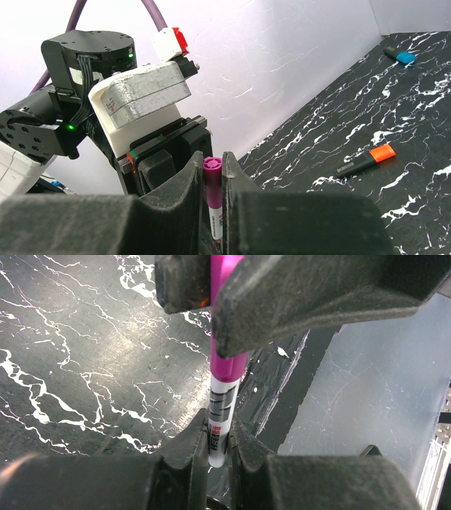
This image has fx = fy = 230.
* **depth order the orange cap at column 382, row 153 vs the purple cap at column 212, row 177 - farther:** orange cap
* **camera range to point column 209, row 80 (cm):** 62.2
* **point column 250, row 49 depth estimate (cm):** 62.5
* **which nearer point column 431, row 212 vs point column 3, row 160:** point column 3, row 160
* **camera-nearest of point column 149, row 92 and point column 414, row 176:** point column 149, row 92
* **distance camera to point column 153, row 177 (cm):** 15.4
